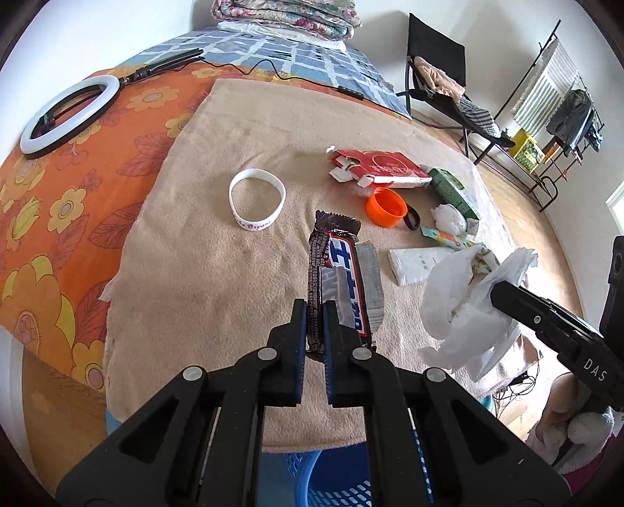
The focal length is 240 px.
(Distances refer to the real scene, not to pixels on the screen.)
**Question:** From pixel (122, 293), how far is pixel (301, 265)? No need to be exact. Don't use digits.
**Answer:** one hundred fifty-eight millimetres

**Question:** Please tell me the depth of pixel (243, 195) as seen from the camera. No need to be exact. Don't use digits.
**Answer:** two hundred thirty millimetres

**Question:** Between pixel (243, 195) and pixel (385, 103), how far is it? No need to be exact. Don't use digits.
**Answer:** six hundred six millimetres

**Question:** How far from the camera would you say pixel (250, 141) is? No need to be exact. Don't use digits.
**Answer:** two hundred seventy-five millimetres

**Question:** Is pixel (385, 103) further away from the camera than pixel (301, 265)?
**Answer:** yes

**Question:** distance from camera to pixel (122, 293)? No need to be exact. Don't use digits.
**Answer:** one hundred forty-five millimetres

